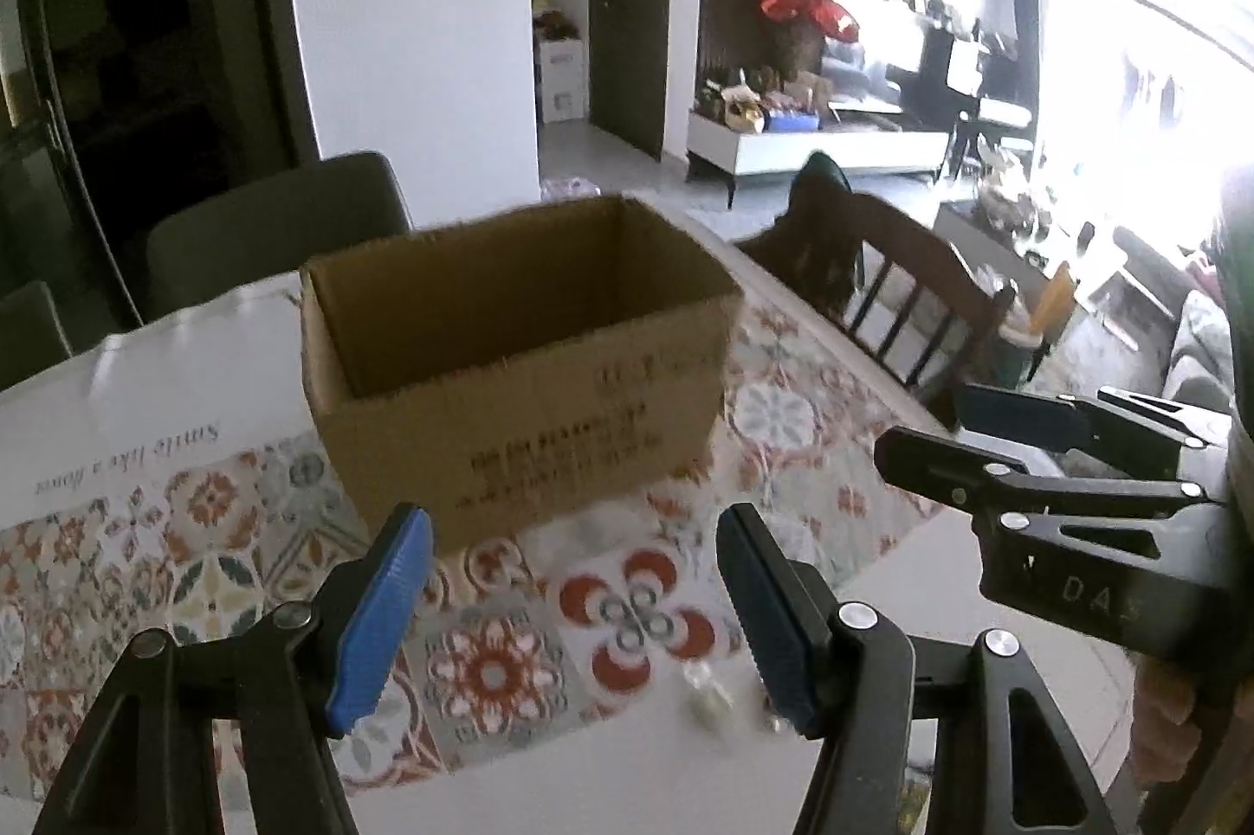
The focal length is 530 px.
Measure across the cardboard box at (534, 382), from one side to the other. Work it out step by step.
Physical span ≈ 19.9 cm
Opposite edges: (488, 219), (571, 509)
Apparent span = √((571 - 488)² + (509 - 219)²) = 302 px
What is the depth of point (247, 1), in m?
0.896
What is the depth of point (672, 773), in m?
0.222
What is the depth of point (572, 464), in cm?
30.8
